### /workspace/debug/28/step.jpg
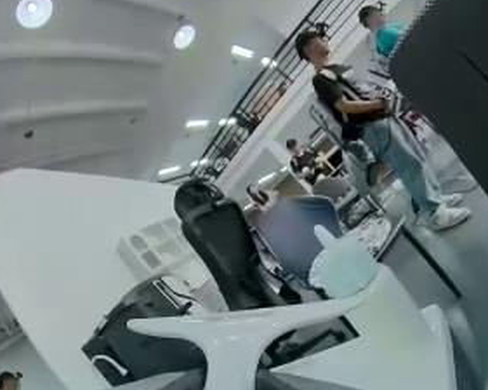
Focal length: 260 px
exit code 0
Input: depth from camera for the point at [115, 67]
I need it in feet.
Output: 17.1 feet.
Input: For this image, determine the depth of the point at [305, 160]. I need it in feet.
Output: It's roughly 12.3 feet from the lens.
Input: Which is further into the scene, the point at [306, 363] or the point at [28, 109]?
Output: The point at [28, 109] is further.
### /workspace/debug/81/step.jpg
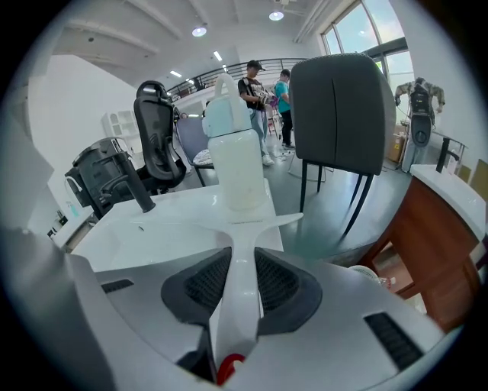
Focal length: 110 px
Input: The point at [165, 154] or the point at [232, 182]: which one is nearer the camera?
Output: The point at [232, 182], I think.
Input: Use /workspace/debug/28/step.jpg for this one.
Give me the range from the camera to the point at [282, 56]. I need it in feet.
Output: Close to 18.0 feet.
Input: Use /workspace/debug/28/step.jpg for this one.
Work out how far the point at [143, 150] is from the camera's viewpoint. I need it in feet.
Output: I'd say 23.3 feet.
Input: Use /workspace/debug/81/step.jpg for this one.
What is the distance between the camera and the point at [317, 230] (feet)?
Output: Around 2.1 feet.
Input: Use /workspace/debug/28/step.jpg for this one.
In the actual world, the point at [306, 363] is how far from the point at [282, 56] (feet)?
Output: Around 19.9 feet, point to point.
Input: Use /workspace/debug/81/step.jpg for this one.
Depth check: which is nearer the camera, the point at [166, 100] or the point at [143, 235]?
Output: The point at [143, 235] is closer to the camera.
